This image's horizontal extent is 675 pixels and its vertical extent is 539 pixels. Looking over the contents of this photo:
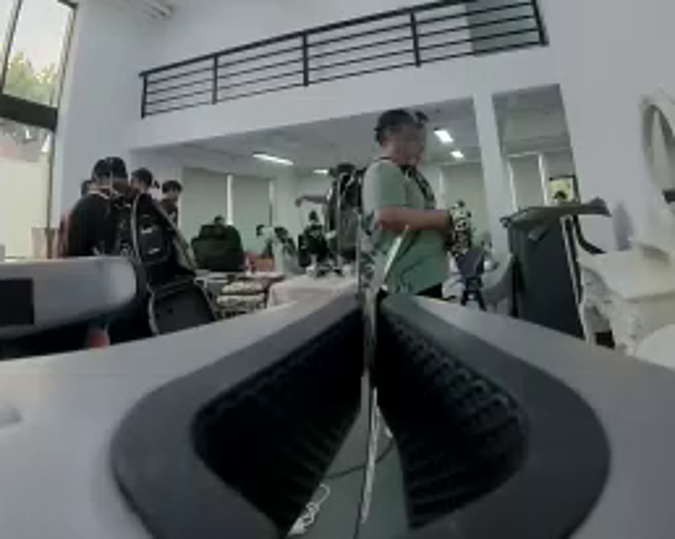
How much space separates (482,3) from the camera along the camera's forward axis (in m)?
3.73

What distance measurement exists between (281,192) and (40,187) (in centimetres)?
433.0

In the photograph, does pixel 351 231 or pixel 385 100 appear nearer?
pixel 351 231

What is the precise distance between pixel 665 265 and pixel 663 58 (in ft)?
3.21

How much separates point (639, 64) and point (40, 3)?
23.068 feet

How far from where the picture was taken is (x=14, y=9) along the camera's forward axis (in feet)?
12.62

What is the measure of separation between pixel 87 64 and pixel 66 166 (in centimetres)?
157.2

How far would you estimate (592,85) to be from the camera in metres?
2.42

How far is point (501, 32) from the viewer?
3715 millimetres

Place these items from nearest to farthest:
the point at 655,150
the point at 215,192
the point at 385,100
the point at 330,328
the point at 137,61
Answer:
the point at 330,328
the point at 655,150
the point at 385,100
the point at 137,61
the point at 215,192

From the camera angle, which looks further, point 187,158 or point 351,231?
point 187,158

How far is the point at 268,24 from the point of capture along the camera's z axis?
482.1 cm

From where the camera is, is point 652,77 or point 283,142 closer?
point 652,77

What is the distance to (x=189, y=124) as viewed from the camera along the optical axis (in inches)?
216.15

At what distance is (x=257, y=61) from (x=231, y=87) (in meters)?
0.55

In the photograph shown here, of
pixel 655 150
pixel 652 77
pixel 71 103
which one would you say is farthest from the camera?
pixel 71 103

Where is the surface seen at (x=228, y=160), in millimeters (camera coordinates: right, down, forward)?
(-2095, -1952, 7268)

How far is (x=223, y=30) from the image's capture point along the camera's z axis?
5125 mm

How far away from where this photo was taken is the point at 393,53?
422.2 centimetres

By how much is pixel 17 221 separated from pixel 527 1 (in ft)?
23.62

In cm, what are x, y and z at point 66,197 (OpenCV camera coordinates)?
(-381.2, -73.8, 508.8)

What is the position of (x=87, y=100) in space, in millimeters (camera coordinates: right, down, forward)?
(-3816, -2201, 5083)

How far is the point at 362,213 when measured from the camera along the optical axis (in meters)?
1.87
